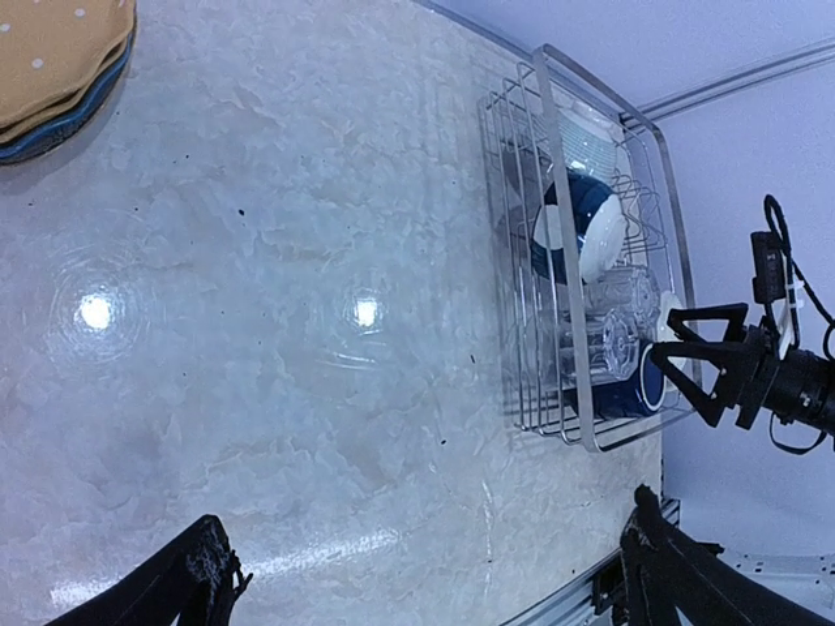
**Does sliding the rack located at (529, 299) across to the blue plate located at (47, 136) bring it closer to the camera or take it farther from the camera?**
Closer

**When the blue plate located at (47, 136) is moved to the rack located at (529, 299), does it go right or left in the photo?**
Right

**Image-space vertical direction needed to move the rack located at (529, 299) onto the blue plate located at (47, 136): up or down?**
Up

